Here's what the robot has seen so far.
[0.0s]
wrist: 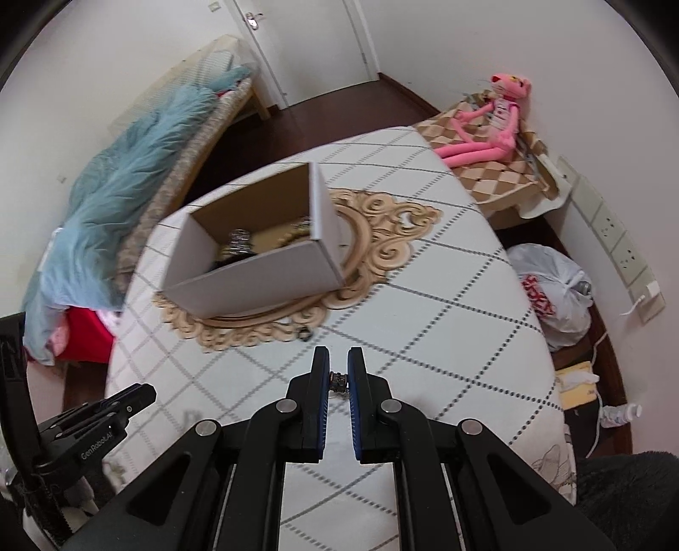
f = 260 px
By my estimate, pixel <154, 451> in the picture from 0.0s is 0.205 m from the camera.
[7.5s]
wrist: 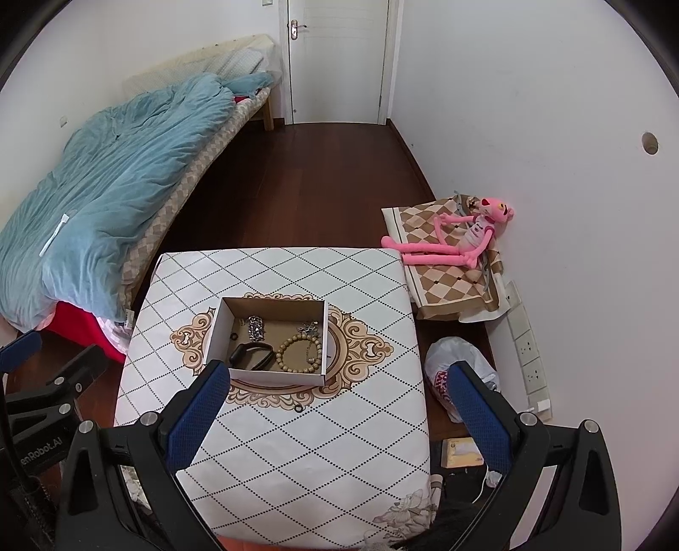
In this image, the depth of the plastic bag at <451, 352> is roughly 0.775 m.
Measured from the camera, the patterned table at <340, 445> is 0.344 m away.
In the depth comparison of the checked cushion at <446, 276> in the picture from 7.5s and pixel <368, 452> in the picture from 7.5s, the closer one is pixel <368, 452> in the picture from 7.5s.
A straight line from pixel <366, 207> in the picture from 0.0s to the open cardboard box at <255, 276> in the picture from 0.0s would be 0.154 m long.
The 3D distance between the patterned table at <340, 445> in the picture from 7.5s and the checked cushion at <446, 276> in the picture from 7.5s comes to 0.649 m.
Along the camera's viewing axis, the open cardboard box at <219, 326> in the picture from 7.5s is 0.393 m out.
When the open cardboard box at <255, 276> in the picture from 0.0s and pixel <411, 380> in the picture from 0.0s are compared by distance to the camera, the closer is pixel <411, 380> in the picture from 0.0s.
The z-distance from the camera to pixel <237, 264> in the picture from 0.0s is 0.199 m.
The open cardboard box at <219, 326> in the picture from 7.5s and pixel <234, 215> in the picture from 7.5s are 1.086 m apart.
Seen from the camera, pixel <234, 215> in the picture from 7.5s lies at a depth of 1.305 m.
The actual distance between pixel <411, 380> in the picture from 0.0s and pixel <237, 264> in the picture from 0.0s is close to 0.164 m.
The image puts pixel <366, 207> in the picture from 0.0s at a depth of 0.291 m.
